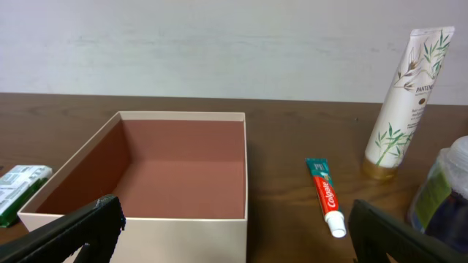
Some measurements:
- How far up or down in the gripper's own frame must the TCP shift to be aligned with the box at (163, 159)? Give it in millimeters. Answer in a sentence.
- The gripper's vertical error to the box at (163, 159), expressed in its own frame, is 137 millimeters down.
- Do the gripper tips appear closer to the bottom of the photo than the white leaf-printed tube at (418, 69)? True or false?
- True.
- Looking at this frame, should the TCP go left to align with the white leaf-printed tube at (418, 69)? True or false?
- false
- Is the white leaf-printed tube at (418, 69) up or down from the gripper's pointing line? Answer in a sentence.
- For pointing at the white leaf-printed tube at (418, 69), the required vertical shift in the end effector's frame is up.
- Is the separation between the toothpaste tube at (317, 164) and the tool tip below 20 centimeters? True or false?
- false
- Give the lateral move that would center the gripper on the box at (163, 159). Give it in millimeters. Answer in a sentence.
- Compared with the fingertips, the box at (163, 159) sits off to the side by 115 millimeters to the left.
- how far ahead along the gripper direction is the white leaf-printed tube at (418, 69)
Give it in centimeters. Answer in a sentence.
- The white leaf-printed tube at (418, 69) lies ahead of the gripper tips, along the gripper axis, by 20.8 centimeters.
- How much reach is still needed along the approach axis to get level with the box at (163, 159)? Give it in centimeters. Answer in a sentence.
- The fingertips would draw even with the box at (163, 159) after a forward move of 26.6 centimeters.
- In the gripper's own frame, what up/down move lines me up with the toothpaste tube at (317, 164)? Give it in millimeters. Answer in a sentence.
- The gripper's vertical error to the toothpaste tube at (317, 164), expressed in its own frame, is 133 millimeters down.
